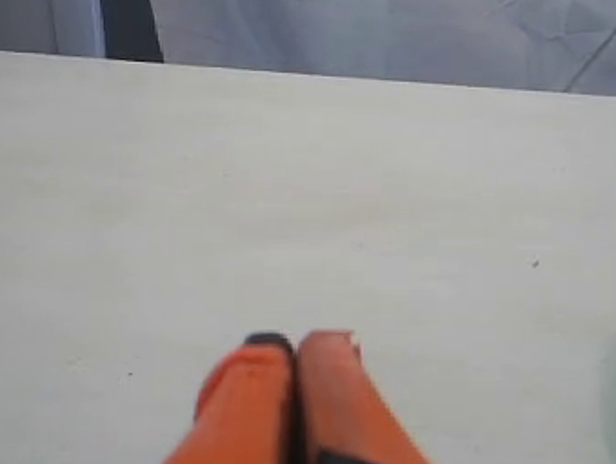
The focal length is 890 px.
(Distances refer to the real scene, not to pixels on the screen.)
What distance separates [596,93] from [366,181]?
1.192ft

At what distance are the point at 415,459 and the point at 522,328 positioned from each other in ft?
1.19

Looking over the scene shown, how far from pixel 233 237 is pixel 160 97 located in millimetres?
196

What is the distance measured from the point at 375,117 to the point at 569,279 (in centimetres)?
20.9

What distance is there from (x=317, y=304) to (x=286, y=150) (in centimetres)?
16.5

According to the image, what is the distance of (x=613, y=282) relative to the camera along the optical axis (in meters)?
0.47

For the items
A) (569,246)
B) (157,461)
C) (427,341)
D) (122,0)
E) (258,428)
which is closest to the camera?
(258,428)

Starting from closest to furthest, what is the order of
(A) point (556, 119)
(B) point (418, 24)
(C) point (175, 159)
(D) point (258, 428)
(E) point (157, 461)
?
(D) point (258, 428) → (E) point (157, 461) → (C) point (175, 159) → (A) point (556, 119) → (B) point (418, 24)

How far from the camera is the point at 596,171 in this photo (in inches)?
22.64

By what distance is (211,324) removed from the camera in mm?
433

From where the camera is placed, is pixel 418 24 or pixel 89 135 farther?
pixel 418 24

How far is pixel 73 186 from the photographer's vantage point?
1.766ft

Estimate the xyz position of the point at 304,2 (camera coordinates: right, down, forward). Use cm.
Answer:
(-0.3, -21.4, 82.4)

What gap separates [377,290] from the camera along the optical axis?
460 millimetres

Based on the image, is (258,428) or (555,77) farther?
(555,77)

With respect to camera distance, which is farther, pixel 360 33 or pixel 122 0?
pixel 122 0

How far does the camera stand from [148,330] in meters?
0.43

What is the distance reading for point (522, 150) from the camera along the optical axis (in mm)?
596

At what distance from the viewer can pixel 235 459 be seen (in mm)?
86

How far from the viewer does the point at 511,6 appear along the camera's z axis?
0.78 m

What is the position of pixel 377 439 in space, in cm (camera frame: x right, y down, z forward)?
(0.7, 2.0, 9.0)

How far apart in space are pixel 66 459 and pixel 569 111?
444 mm

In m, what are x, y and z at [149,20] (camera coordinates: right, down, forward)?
(-0.160, -0.212, 0.886)
